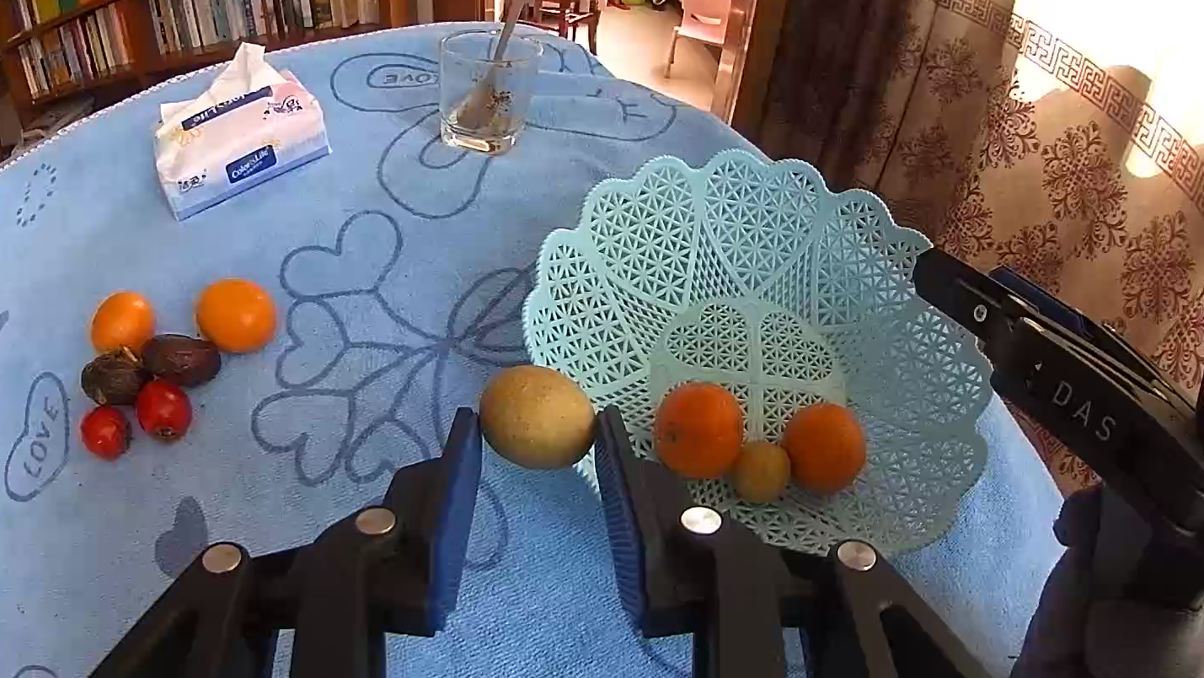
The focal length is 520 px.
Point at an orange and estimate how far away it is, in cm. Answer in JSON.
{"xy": [699, 420], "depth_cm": 18.3}
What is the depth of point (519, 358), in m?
0.241
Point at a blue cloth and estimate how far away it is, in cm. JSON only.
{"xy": [526, 675], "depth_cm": 14.5}
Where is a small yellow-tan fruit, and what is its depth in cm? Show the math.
Position in the image: (535, 412)
Opposite edges: (480, 417), (594, 417)
Apparent size = 594 - 480 = 114 px
Physical size ~ 2.6 cm
Distance from the camera = focal length * physical size / apparent size = 520 * 2.6 / 114 = 11.9 cm
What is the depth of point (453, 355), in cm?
23.9
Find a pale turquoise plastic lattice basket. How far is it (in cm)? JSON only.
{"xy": [741, 276], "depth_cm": 26.7}
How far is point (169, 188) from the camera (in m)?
0.276
